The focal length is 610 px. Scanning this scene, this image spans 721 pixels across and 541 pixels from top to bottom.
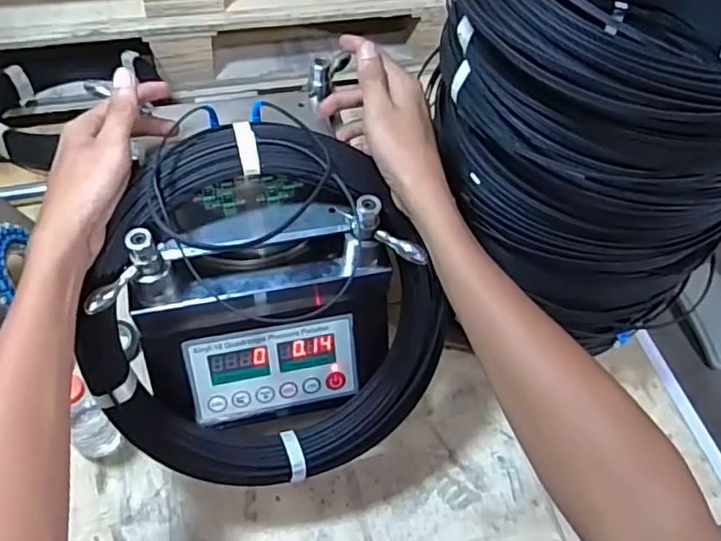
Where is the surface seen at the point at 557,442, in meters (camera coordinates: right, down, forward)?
(0.120, 0.105, 0.379)

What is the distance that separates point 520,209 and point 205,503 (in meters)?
0.43

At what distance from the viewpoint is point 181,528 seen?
61.5 centimetres

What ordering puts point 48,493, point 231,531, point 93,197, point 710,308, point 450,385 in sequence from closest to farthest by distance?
point 48,493 < point 93,197 < point 231,531 < point 450,385 < point 710,308

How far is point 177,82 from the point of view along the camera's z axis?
40.01 inches

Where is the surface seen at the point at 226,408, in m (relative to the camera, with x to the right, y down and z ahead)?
(-0.125, 0.128, 0.562)

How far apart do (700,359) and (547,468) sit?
160.1 centimetres

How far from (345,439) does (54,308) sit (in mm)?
277

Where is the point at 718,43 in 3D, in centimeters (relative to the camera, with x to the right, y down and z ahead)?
(35.0, -22.2, 61.5)

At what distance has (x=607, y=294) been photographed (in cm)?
60.9

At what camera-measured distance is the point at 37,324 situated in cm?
36.4

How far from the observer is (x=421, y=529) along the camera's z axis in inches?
25.08

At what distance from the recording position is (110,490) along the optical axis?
629 millimetres

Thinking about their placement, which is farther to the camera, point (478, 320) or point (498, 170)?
point (498, 170)

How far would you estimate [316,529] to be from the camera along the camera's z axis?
0.63m

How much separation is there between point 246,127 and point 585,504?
0.35 m

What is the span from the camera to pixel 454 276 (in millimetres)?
443

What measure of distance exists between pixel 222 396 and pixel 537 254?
32.4cm

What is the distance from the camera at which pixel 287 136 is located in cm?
47.3

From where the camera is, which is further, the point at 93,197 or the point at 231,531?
the point at 231,531

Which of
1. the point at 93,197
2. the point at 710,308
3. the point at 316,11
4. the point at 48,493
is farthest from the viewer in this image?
the point at 710,308

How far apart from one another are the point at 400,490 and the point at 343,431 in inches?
5.93
